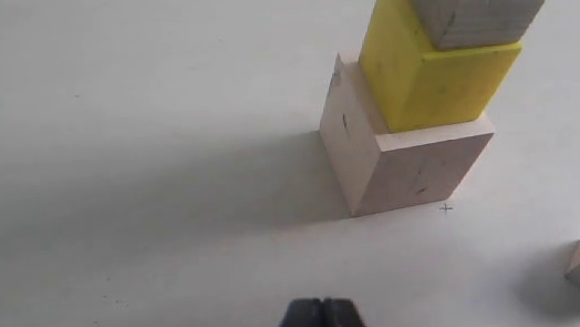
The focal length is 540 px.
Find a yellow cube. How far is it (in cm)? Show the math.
Pixel: (425, 87)
Opposite edges: (365, 39), (487, 103)
Apparent size = √((487 - 365)² + (103 - 39)²) = 138 px
Actual size ≈ 8.1 cm
Depth = focal length × actual size / apparent size = 540 × 8.1 / 138 = 31.7 cm
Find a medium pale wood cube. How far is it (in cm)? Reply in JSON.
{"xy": [387, 170], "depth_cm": 33.5}
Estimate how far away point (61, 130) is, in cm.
37.4
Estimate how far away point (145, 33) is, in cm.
43.8
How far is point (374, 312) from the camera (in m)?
0.343
